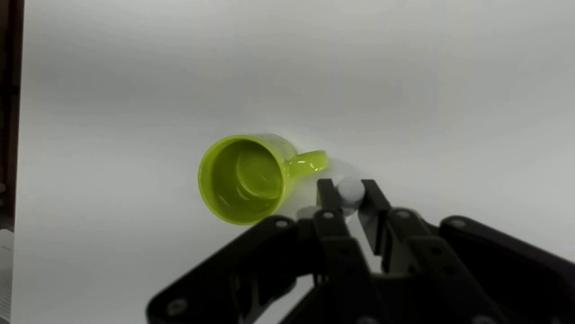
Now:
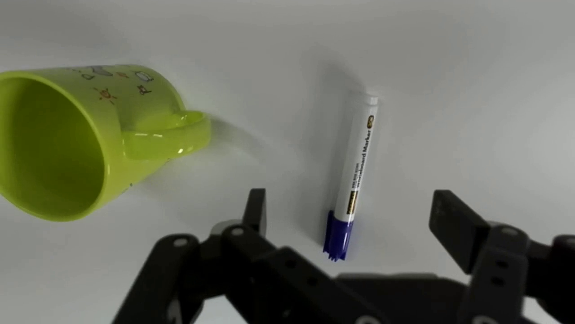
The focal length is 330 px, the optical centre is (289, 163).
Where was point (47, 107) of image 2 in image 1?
[227, 163]
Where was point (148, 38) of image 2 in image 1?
[271, 116]
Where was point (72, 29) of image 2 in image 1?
[221, 121]
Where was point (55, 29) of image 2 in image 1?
[210, 123]
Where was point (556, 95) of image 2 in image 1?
[545, 91]
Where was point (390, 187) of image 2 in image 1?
[453, 178]
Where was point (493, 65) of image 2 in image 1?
[497, 82]
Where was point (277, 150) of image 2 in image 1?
[367, 169]
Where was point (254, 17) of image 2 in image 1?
[337, 88]
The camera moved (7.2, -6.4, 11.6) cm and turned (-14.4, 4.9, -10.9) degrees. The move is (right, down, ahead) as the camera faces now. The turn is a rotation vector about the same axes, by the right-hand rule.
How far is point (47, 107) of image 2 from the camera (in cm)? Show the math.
Match in image 1: (227, 163)
Lens distortion: small
With the camera's turn undone = (227, 163) rotated by (14.4, -4.9, 10.9) degrees = (204, 62)
Disparity in x = 204 − 47 = 157 px
Pixels from centre = 204 − 289 = -85 px
Depth = (focal length × move right − pixels from centre × move ahead) / disparity = (330 × 7.2 − (-85) × 11.6) / 157 = (2376 − (-986)) / 157 = 3362 / 157 = 21.4 cm
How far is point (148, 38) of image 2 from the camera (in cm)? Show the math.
Match in image 1: (271, 116)
Lens distortion: small
With the camera's turn undone = (271, 116) rotated by (14.4, -4.9, 10.9) degrees = (258, 20)
Disparity in x = 258 − 148 = 110 px
Pixels from centre = 258 − 289 = -31 px
Depth = (focal length × move right − pixels from centre × move ahead) / disparity = (330 × 7.2 − (-31) × 11.6) / 110 = (2376 − (-359.6)) / 110 = 2735.6 / 110 = 24.9 cm
